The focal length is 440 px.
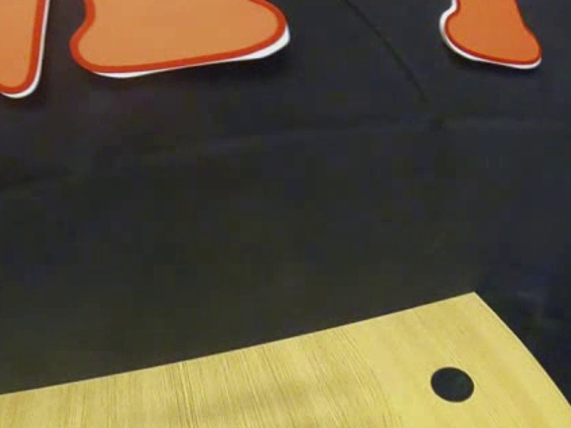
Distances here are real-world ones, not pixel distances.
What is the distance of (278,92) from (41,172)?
0.212m

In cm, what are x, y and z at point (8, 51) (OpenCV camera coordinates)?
(-17.7, -15.1, 25.6)

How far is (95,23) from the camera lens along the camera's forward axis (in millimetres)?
271

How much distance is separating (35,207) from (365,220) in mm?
324

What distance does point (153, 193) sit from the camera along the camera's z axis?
1.204 ft

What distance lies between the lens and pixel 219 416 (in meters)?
0.428

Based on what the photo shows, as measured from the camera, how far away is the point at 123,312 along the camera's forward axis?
434 mm

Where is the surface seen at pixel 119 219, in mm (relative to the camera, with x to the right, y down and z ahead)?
(-147, 3, 369)

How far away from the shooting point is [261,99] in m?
0.352

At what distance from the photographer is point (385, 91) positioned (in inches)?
14.98

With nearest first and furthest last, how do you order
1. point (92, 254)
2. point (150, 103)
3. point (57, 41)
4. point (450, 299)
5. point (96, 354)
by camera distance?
point (57, 41)
point (150, 103)
point (92, 254)
point (96, 354)
point (450, 299)

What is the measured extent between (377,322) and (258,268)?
0.731 feet

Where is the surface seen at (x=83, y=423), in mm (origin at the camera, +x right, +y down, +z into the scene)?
(-227, 279, 410)

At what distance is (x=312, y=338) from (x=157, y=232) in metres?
0.277

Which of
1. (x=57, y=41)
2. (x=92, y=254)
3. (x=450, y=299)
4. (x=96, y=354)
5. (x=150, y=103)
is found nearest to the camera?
(x=57, y=41)

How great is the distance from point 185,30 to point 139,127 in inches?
3.94

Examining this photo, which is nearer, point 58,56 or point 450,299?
point 58,56

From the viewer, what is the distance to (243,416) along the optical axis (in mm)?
427

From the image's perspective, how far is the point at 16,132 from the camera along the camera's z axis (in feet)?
0.964

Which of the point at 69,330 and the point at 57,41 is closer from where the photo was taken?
the point at 57,41

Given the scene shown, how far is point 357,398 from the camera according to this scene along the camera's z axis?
450mm

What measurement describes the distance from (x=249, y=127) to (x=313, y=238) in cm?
15.1

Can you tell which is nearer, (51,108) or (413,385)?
(51,108)
